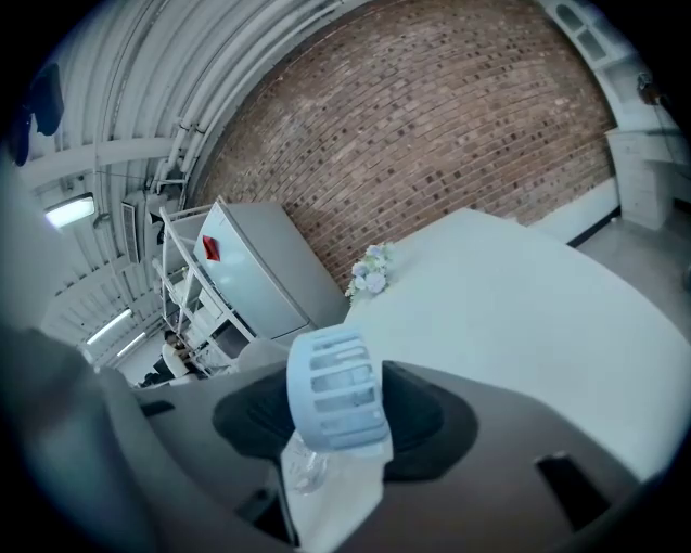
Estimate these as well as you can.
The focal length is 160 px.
Query: Give me the depth of the point at (450, 153).
Result: It's about 785 millimeters away.
Query: Looking at this photo, what's the depth of the point at (440, 165)?
Result: The point at (440, 165) sits about 839 millimeters away.
Query: how far away is the point at (247, 188) from the camera in this shot
Result: Roughly 1266 millimeters.
Query: Length of the straight line joining the point at (235, 348) and the point at (450, 153)?
Result: Close to 2499 millimeters.
Query: Say which is nearer to the lens: the point at (305, 293) or the point at (452, 216).
Result: That's the point at (452, 216).
Query: What's farther from the viewpoint: the point at (463, 269) or the point at (235, 348)?
Result: Probably the point at (235, 348).
